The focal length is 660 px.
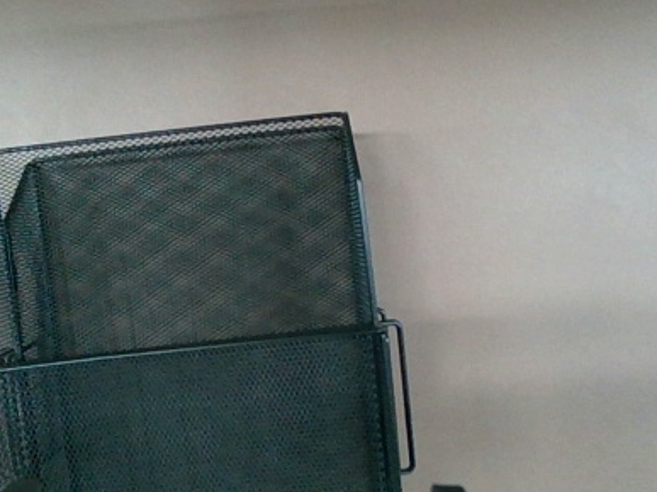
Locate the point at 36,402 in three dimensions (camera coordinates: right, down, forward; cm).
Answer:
(-21.3, 11.4, 46.2)

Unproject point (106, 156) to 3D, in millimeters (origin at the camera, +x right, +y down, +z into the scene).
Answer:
(-172, -69, 497)

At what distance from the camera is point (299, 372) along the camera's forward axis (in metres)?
0.51

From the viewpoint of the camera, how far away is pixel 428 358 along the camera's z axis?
20.29 inches

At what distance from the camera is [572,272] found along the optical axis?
1.704 ft

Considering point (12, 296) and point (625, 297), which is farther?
point (625, 297)

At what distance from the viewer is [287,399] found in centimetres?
50.4

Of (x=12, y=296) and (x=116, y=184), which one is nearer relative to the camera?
(x=12, y=296)

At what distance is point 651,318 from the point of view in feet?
1.72

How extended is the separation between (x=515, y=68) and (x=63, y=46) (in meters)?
0.35

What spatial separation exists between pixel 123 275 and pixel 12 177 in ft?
0.35

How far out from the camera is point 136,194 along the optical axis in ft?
1.64

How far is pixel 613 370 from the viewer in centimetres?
52.3

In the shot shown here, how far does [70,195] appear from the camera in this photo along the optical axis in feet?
1.63

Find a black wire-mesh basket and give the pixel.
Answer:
(180, 362)

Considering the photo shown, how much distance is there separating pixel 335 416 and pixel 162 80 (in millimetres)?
291

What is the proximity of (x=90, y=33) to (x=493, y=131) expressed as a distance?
31.8cm
